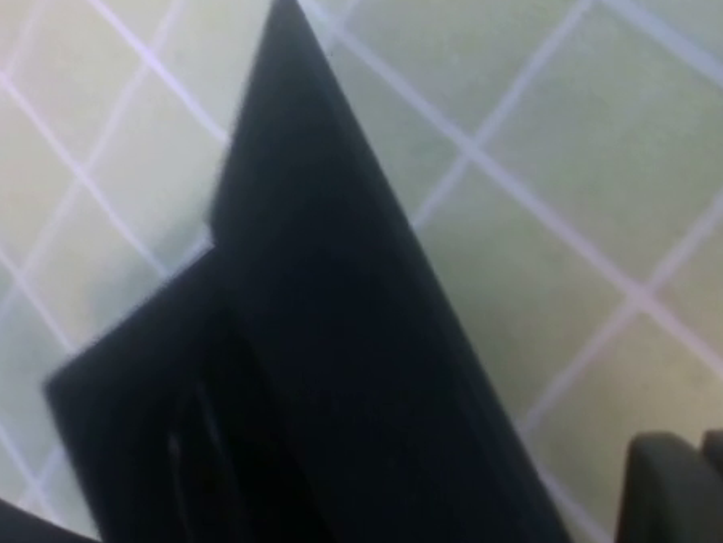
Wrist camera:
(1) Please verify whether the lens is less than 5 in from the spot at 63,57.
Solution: no
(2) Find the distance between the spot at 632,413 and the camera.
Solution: approx. 8.3 in
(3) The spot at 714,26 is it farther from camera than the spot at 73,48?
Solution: no
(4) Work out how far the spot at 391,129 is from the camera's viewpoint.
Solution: approx. 9.9 in
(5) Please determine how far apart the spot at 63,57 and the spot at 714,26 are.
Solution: approx. 8.2 in
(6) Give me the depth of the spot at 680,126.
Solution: approx. 8.3 in
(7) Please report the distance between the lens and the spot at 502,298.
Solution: approx. 9.0 in
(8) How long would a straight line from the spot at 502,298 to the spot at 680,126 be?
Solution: approx. 2.1 in
